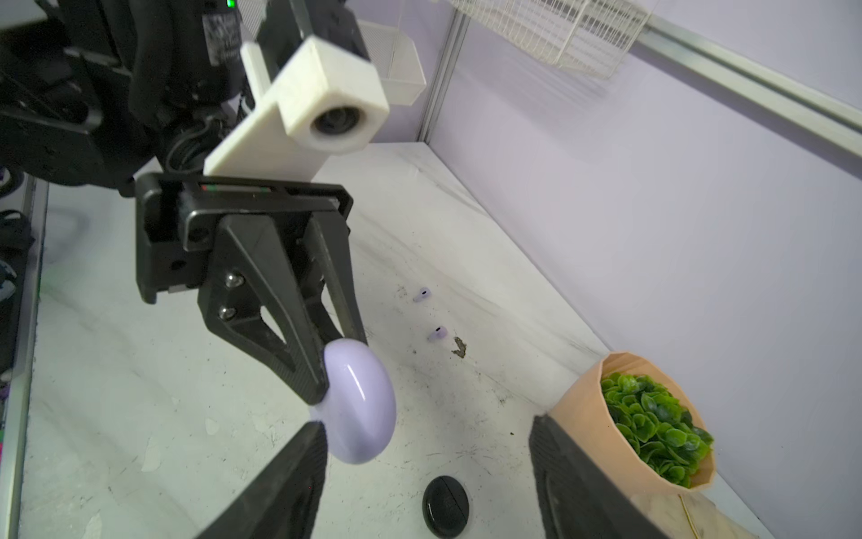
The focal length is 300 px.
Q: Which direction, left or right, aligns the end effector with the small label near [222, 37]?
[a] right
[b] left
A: b
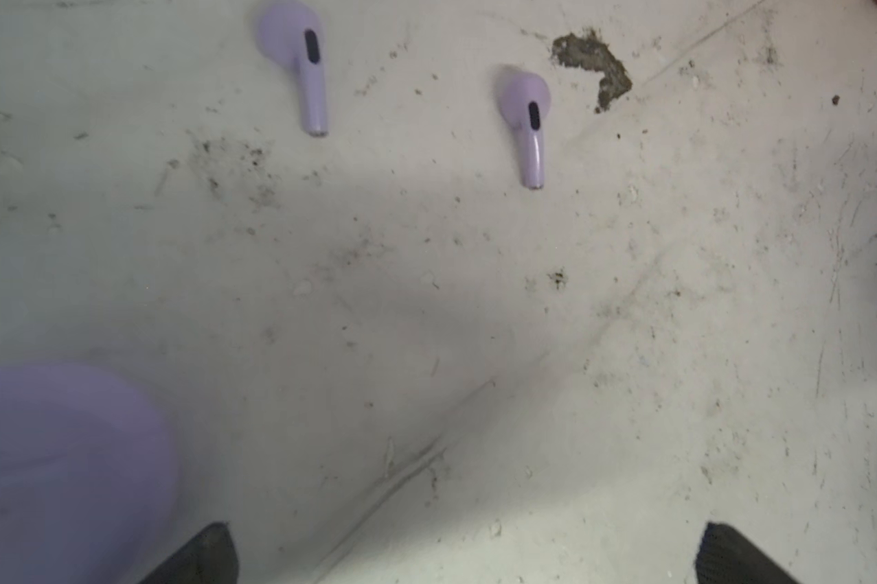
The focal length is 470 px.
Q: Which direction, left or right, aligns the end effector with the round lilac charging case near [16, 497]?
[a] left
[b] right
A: a
